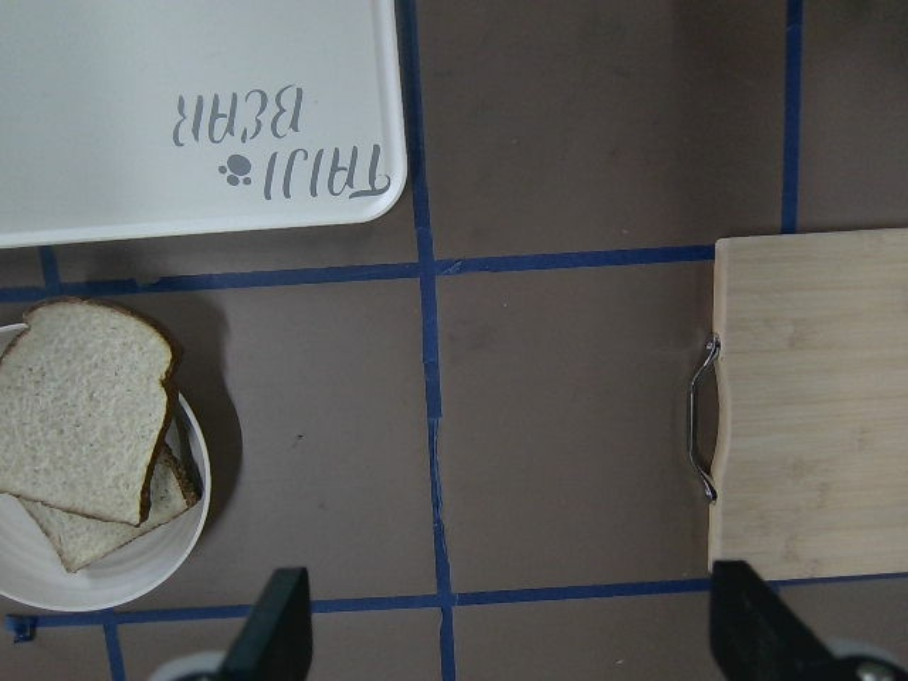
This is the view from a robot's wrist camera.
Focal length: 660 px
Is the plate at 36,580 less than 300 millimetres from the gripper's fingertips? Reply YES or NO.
NO
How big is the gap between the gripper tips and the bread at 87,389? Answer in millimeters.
about 339 millimetres
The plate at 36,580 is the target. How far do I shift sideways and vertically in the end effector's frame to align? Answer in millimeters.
left 306 millimetres; down 136 millimetres
